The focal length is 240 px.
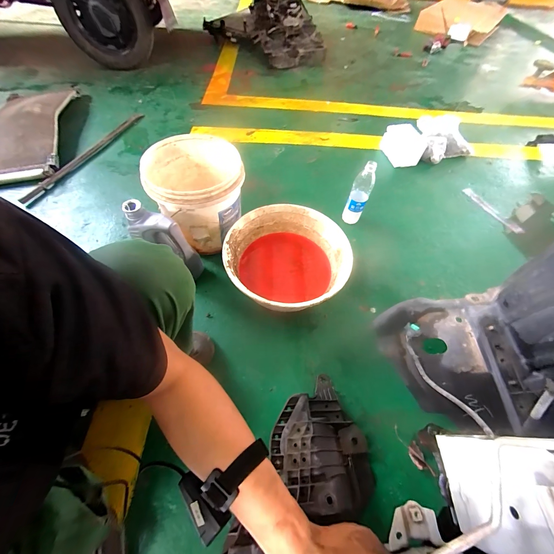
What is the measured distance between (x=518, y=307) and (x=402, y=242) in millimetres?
453

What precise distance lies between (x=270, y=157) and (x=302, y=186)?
8.63 inches

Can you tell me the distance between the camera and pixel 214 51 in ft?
5.698

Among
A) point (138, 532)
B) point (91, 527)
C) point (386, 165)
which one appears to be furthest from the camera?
point (386, 165)

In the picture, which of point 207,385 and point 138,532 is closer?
point 207,385

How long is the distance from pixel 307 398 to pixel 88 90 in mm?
1781

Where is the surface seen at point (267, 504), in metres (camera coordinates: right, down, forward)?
(-0.010, 0.235, 0.252)

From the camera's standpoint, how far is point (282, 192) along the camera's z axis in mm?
987

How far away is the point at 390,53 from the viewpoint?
1.748m

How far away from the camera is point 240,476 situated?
0.263 meters

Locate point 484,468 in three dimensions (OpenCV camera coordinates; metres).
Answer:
(0.230, 0.212, 0.270)

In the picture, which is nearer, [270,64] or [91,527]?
[91,527]

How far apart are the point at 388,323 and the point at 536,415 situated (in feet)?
0.892

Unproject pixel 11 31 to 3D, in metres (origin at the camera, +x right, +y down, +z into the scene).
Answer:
(-1.586, -1.468, 1.457)

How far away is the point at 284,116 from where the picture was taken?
124.2cm

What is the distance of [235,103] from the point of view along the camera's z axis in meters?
1.356

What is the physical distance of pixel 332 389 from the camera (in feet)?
1.981

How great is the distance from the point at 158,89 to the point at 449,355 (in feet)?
5.843

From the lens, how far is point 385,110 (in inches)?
52.70

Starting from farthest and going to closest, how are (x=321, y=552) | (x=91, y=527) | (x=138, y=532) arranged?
(x=138, y=532)
(x=91, y=527)
(x=321, y=552)

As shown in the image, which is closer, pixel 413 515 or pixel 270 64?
pixel 413 515

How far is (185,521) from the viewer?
47.2cm

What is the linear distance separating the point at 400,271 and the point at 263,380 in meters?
0.559
